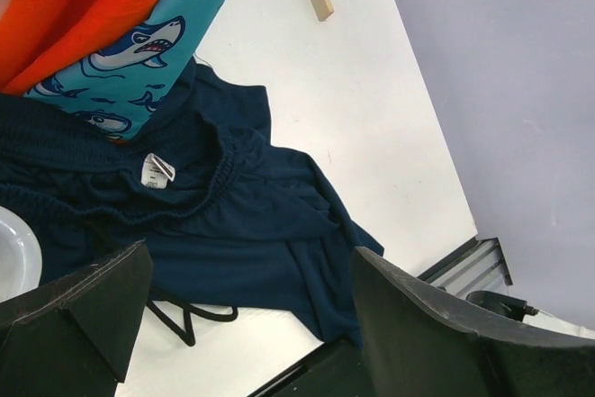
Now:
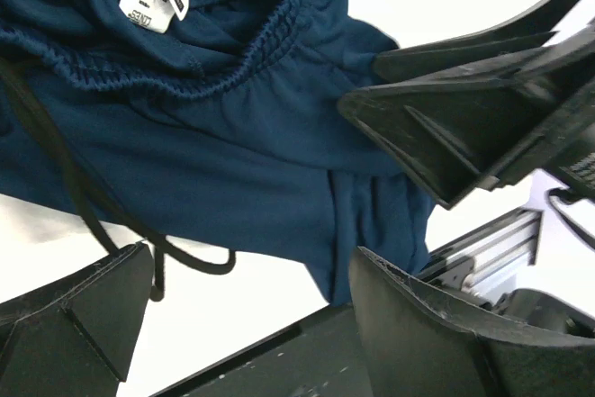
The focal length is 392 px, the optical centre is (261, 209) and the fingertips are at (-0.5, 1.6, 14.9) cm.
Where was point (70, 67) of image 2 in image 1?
[124, 215]
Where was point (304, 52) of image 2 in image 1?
[245, 177]
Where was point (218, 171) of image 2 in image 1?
[211, 257]
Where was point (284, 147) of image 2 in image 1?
[249, 232]
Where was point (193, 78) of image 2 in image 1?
[184, 207]
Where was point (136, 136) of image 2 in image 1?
[160, 246]
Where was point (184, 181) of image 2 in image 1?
[194, 266]
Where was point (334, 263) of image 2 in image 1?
[312, 307]
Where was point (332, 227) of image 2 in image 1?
[300, 279]
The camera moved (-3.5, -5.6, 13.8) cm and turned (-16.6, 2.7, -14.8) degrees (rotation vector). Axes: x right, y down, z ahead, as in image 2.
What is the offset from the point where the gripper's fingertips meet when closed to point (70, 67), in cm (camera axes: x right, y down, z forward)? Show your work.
In image 1: (124, 215)
Lens distortion: small
Corrected for the turn = (124, 215) rotated by (16.6, -2.7, 14.8) degrees = (114, 58)
Disparity in x = 114 - 70 = 44 px
Pixels from centre = 114 - 261 = -147 px
Depth = (focal length * move right - pixels from centre * move ahead) / disparity = (392 * (-3.5) - (-147) * 13.8) / 44 = (-1372 - (-2028.6)) / 44 = 656.6 / 44 = 14.9 cm
Right of the camera = (x - centre x) * depth / focal length = (70 - 261) * 14.9 / 392 = -7.3 cm
Down from the camera = (y - centre y) * depth / focal length = (67 - 209) * 14.9 / 392 = -5.4 cm
Offset = (right, down, depth) - fingertips = (-7.3, -5.4, 14.9) - (-0.5, 1.6, 14.9) = (-6.8, -7.0, 0.0) cm
Between the fingers? no
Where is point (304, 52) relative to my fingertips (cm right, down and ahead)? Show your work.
In image 1: (245, 177)
Lens distortion: small
Corrected for the turn = (245, 177) rotated by (16.6, -2.7, 14.8) degrees = (250, 52)
Disparity in x = 250 - 304 = -54 px
Pixels from centre = 250 - 261 = -11 px
Depth = (focal length * move right - pixels from centre * move ahead) / disparity = (392 * (-3.5) - (-11) * 13.8) / (-54) = (-1372 - (-151.8)) / (-54) = -1220.2 / (-54) = 22.6 cm
Right of the camera = (x - centre x) * depth / focal length = (304 - 261) * 22.6 / 392 = 2.5 cm
Down from the camera = (y - centre y) * depth / focal length = (52 - 209) * 22.6 / 392 = -9.1 cm
Offset = (right, down, depth) - fingertips = (2.5, -9.1, 22.6) - (-0.5, 1.6, 14.9) = (3.0, -10.7, 7.7) cm
Between the fingers? no
